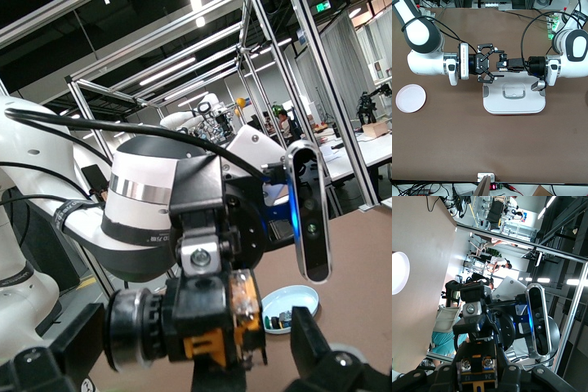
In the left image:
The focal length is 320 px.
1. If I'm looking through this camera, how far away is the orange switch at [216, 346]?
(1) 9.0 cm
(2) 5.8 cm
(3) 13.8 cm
3
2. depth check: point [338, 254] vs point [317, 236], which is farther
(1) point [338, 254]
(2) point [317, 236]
1
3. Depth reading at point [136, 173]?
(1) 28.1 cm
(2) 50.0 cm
1
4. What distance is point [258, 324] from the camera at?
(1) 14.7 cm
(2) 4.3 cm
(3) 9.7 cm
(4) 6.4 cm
1
